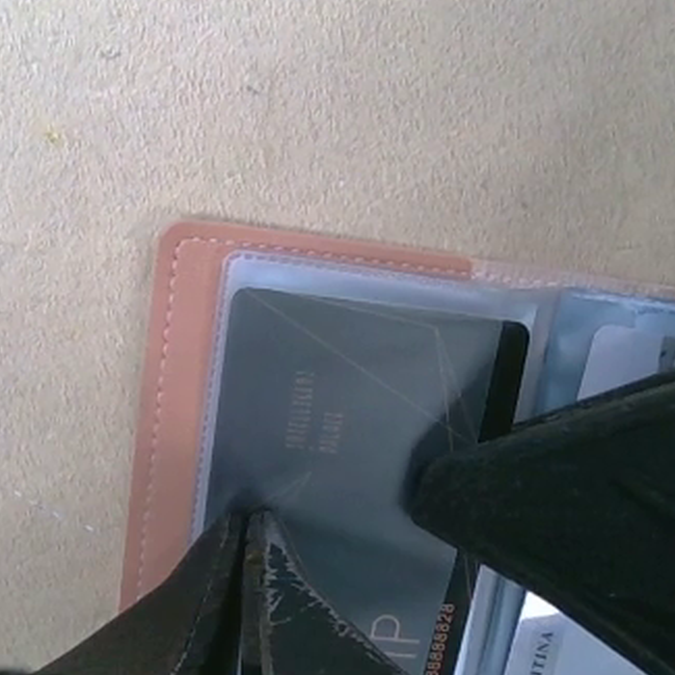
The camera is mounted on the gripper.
[INFO] end effector to the card holder near (158,430) axial: 15 mm.
[INFO] the card holder near (158,430) side relative to gripper (left/right): Left.
[INFO] the dark grey card near (341,430) approach depth from the fingertips: 14 mm.
[INFO] hand lateral shift for the dark grey card near (341,430): Right by 18 mm.
